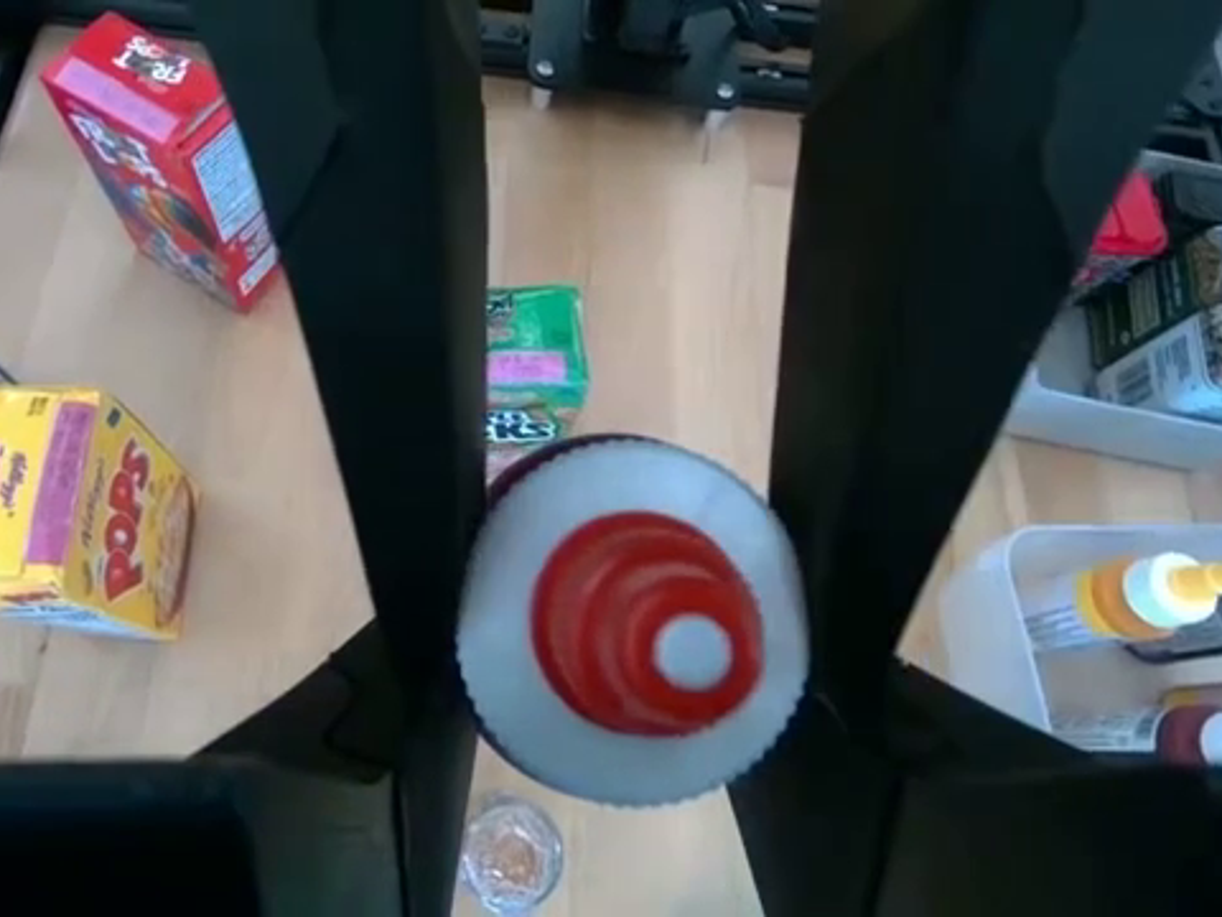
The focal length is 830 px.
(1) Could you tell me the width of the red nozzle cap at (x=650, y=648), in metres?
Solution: 0.015 metres.
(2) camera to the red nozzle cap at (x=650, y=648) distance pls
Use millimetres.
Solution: 54 millimetres.
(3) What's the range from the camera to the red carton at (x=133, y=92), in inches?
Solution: 12.6 inches.
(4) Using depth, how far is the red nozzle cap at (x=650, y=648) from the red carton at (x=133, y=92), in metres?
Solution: 0.346 metres.
